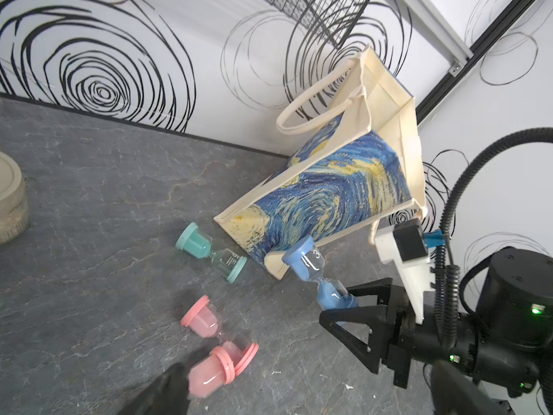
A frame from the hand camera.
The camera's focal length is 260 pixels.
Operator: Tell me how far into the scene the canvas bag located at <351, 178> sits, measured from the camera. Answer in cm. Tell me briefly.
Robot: Close to 38.6 centimetres.
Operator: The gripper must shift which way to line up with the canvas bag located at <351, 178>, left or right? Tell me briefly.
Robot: Looks like right.
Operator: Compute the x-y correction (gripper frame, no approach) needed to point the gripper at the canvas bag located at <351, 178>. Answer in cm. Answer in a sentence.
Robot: Shift 6.3 centimetres right and 3.2 centimetres down.
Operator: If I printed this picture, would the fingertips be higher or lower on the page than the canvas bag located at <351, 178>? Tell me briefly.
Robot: In the picture, the fingertips appear lower than the canvas bag located at <351, 178>.
